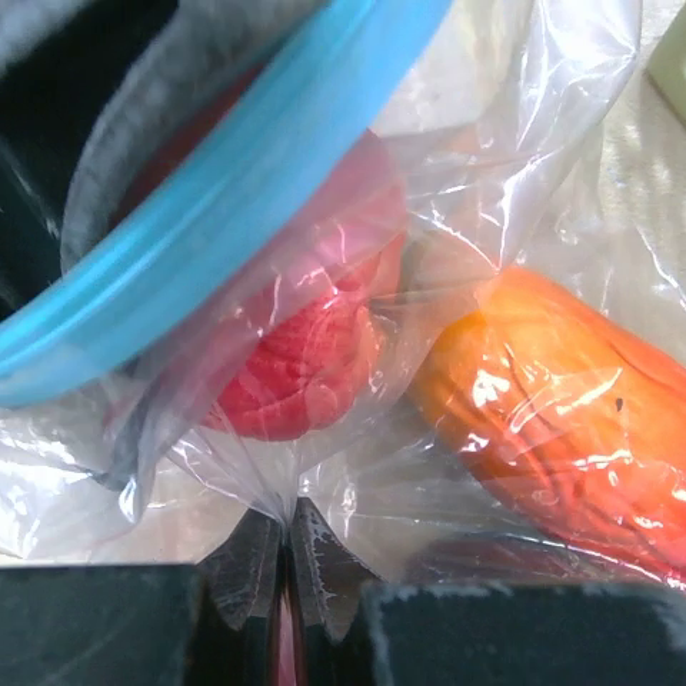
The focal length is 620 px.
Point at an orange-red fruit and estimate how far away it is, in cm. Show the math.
Pixel: (595, 436)
Endpoints: (550, 533), (665, 354)
Apparent span = sqrt((665 - 550)**2 + (533 - 354)**2) = 213 px
Physical span ~ 5.5 cm
Distance = focal length * physical span / apparent span = 620 * 5.5 / 213 = 16.0 cm
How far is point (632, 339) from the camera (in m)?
0.159
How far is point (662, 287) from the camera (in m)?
0.184
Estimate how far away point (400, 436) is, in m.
0.184
